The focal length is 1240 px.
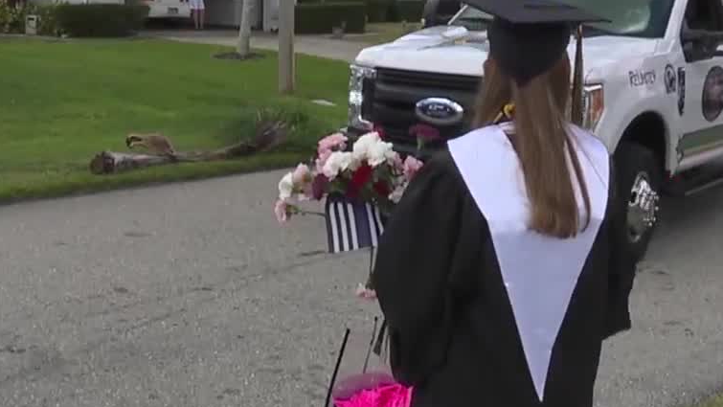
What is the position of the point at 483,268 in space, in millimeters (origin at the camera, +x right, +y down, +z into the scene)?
(256, 137, 2620)

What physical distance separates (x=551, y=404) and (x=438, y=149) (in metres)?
0.82

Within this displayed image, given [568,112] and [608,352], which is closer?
[568,112]

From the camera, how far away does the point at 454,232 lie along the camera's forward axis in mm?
2611

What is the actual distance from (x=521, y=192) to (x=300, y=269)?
5.45m

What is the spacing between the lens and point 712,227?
10048 mm

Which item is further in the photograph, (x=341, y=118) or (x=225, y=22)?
(x=225, y=22)

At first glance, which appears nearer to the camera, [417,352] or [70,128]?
[417,352]

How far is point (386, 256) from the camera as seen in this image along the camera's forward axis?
266 centimetres

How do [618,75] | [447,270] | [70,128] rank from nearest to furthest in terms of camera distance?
[447,270], [618,75], [70,128]

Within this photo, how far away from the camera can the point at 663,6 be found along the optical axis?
9282 mm

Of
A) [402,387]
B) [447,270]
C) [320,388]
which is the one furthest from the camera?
[320,388]

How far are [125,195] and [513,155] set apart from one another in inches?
318

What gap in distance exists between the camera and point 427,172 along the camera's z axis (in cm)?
265

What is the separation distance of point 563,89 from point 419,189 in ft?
1.27

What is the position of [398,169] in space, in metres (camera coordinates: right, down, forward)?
(0.10, -0.09, 3.36)

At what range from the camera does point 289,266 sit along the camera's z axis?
806 cm

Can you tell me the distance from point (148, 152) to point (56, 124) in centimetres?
300

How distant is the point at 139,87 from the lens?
18.1m

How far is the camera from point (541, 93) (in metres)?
2.66

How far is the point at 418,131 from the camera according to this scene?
341cm

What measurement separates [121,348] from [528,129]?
3.99 m

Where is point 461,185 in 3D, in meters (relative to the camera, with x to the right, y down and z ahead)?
(0.21, -0.04, 2.60)
